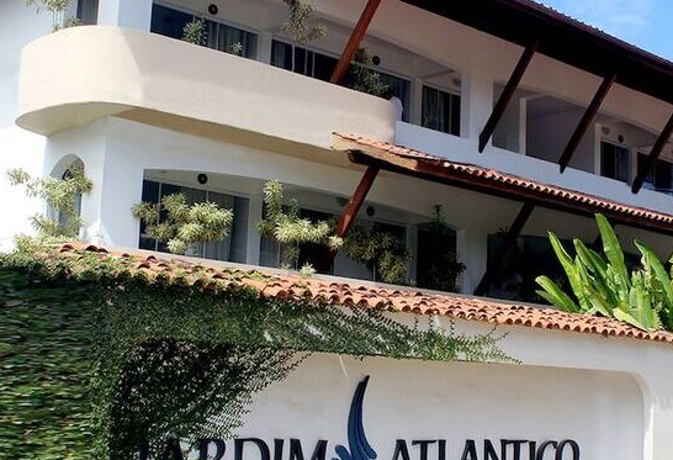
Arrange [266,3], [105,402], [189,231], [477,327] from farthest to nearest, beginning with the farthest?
1. [266,3]
2. [189,231]
3. [477,327]
4. [105,402]

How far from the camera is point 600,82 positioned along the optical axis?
74.0ft

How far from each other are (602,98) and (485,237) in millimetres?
3534

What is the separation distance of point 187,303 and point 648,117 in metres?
17.0

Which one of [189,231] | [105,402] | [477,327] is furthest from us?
[189,231]

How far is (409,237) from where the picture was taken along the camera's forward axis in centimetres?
1980

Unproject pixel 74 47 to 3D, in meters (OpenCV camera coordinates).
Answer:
(-3.71, -2.58, 14.67)

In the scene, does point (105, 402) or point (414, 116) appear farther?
point (414, 116)

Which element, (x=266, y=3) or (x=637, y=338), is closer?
(x=637, y=338)

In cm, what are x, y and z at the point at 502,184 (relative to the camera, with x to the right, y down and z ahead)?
(268, -74, 1656)

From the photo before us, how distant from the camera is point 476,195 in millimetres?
19843

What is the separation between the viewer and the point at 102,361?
860 centimetres

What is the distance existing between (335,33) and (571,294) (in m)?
6.52

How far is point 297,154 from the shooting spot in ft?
54.4

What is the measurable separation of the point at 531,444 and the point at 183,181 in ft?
23.1

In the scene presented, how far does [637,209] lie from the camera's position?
1947 cm

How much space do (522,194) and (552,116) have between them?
301 inches

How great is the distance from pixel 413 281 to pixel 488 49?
490 cm

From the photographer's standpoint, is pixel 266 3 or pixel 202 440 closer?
pixel 202 440

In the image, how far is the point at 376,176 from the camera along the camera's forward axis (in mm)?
17591

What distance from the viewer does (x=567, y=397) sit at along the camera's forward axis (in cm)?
1318

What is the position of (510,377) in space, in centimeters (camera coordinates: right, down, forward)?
(213, 181, 1258)

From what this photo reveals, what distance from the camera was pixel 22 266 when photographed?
27.7 feet
